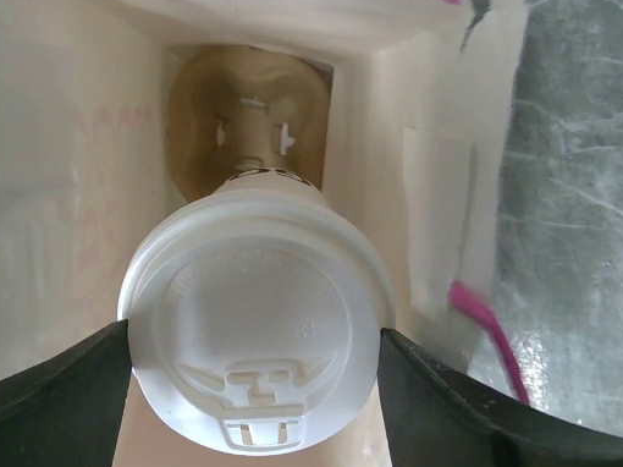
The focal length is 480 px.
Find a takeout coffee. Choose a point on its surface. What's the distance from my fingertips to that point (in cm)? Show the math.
Where the fingertips would meet: pixel (257, 338), depth ≈ 14.9 cm
Takeout coffee: pixel (254, 317), depth ≈ 14.0 cm
Forward = object depth - fingertip depth = 14.0 - 14.9 = -0.9 cm
Right of the fingertips ≈ -0.1 cm
Down from the fingertips ≈ -0.7 cm
Total distance = sqrt(forward^2 + right^2 + down^2) = sqrt((-0.9)^2 + (-0.1)^2 + (-0.7)^2) = 1.1 cm
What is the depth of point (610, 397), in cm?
27.6
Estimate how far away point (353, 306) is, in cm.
13.8
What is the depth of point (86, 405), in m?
0.108
